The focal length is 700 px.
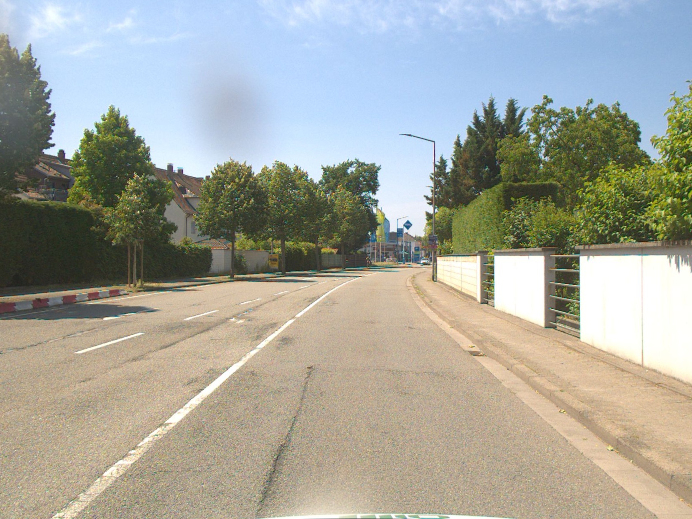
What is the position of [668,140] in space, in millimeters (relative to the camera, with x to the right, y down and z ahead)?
(3757, -1322, 8074)

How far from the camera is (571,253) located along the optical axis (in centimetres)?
1488

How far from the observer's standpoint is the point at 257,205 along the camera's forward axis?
43.3 m

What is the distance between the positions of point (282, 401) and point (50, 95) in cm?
1727

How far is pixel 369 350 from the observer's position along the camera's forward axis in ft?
38.2

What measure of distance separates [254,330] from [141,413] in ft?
25.7

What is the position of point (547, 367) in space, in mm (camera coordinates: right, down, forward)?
(2714, 1389, 9358)

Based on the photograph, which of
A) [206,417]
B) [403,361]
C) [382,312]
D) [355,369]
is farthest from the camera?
[382,312]

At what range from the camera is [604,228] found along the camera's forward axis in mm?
11130

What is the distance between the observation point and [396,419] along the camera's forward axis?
676 centimetres

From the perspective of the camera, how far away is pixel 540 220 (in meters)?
15.8

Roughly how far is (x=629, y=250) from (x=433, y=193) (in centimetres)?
5389

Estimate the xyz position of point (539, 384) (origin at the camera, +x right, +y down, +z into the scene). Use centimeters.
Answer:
(234, 143, 840)

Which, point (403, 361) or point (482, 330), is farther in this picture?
point (482, 330)

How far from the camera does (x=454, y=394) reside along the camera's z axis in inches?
308

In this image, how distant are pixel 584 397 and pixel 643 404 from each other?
58cm

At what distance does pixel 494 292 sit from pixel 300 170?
37523mm

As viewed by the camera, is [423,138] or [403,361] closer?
[403,361]

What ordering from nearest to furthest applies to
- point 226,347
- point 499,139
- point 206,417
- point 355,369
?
point 206,417 → point 355,369 → point 226,347 → point 499,139

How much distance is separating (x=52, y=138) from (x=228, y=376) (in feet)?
45.8

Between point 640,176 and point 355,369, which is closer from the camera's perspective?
point 355,369

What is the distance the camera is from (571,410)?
23.5 feet

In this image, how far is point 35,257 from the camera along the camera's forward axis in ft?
101
